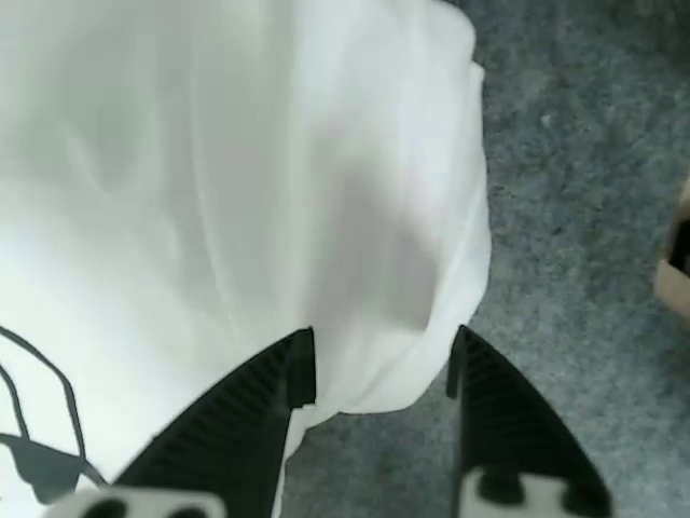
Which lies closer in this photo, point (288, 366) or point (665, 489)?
point (288, 366)

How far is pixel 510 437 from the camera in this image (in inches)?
3.90

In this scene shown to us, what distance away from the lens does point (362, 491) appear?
0.602ft

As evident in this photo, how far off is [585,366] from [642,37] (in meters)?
0.095

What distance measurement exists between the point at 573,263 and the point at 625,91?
4.6 centimetres

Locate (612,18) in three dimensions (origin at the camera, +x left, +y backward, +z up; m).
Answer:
(-0.060, -0.106, 0.051)

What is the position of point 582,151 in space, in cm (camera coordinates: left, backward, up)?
(-6.0, -12.0, 2.5)

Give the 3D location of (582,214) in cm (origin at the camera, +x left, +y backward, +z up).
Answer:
(-6.4, -12.8, 1.1)

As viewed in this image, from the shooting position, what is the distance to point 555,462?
9.2 centimetres

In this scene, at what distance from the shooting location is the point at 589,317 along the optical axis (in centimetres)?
14.5

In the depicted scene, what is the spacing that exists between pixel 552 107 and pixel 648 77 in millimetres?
22

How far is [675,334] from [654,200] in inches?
1.90

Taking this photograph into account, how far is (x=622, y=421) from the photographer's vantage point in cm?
16.6

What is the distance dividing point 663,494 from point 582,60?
0.553 ft

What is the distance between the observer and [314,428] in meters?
0.168

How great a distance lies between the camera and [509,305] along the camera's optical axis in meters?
0.142

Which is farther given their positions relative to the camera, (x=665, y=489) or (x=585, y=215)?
(x=665, y=489)

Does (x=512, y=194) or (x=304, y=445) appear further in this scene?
(x=304, y=445)

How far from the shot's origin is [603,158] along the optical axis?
0.121 metres

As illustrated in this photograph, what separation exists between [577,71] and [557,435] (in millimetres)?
79

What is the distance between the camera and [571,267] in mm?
136
